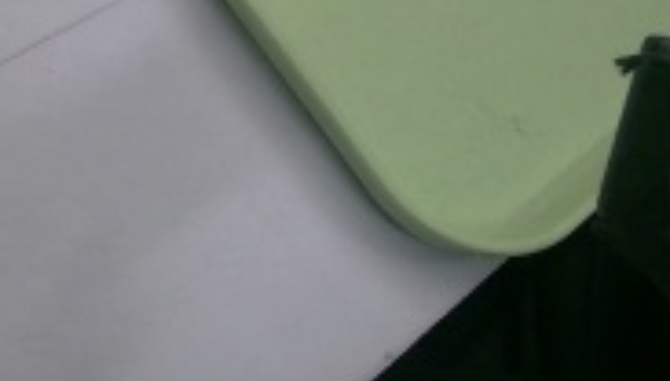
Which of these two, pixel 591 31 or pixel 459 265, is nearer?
pixel 459 265

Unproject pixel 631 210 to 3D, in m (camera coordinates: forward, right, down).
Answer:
(0.092, 0.030, 0.002)

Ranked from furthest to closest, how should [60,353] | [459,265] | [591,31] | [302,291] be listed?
[591,31] → [459,265] → [302,291] → [60,353]

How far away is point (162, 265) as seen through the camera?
0.173m

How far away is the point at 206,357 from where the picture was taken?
17.2cm

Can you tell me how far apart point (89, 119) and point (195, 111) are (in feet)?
0.086

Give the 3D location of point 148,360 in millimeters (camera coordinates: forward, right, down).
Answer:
(166, -39, 36)

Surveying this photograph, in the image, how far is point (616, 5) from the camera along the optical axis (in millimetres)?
253

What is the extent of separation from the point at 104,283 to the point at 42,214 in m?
0.020

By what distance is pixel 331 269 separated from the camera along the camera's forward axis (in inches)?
7.53

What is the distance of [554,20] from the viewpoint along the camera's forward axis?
0.792ft

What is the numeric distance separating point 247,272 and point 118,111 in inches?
1.87

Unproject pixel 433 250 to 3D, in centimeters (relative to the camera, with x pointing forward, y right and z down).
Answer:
(20.5, 2.3, 1.4)

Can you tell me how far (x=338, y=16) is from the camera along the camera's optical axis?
0.211 metres

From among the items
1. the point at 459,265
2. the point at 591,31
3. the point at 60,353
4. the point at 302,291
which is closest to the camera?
the point at 60,353

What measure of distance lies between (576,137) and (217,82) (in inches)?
3.92

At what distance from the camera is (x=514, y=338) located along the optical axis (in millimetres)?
209

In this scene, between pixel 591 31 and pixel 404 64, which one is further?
pixel 591 31

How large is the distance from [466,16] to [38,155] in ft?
0.408

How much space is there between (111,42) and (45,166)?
0.119 feet

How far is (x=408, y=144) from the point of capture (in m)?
0.207

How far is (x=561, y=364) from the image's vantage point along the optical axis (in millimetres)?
214

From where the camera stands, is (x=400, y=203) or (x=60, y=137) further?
(x=400, y=203)
